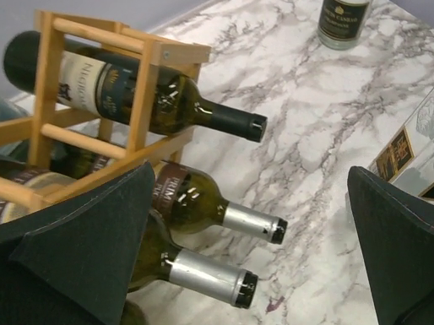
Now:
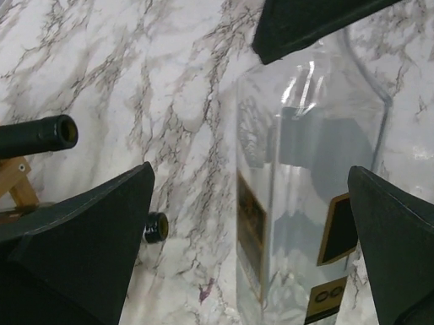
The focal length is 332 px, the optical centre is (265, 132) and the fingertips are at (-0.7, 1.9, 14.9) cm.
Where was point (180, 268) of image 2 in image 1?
[259, 275]
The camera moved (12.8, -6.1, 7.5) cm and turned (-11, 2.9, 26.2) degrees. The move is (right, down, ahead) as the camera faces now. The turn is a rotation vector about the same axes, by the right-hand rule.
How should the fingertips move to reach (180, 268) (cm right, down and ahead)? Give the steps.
Match in image 1: (259, 275)
Lens distortion: small
With the camera's turn undone = (259, 275) rotated by (11, -2.9, -26.2) degrees = (290, 199)
Parallax in x = 290 - 180 = 110 px
Pixels from centre = 290 - 265 = 25 px
Depth = (focal length × move right - pixels from centre × move ahead) / parallax = (332 × 12.8 - 25 × 7.5) / 110 = (4249.6 - 187.5) / 110 = 4062.1 / 110 = 36.9 cm
Right of the camera ≈ -9.5 cm
Down from the camera ≈ 15.3 cm
From the fingertips = (right, down, depth) - fingertips = (-9.5, 15.3, 36.9) - (-0.7, 1.9, 14.9) = (-8.8, 13.4, 22.0) cm
Would closing now pinch that exact spot? no
